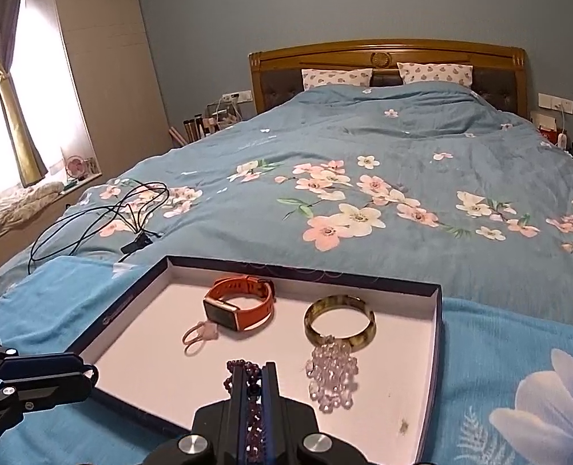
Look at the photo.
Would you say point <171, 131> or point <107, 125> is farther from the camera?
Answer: point <171, 131>
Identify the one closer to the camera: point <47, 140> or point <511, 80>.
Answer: point <511, 80>
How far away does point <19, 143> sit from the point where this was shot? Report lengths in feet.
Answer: 6.4 ft
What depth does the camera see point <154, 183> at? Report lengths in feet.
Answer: 3.8 ft
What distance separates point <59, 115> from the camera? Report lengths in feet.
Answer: 7.2 ft
